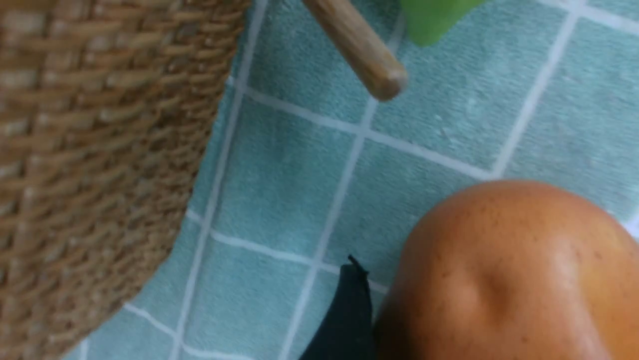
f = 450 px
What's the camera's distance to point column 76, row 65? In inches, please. 2.6
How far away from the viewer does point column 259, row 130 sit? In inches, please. 5.1
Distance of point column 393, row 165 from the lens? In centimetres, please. 12.4
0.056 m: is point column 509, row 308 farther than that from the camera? Yes
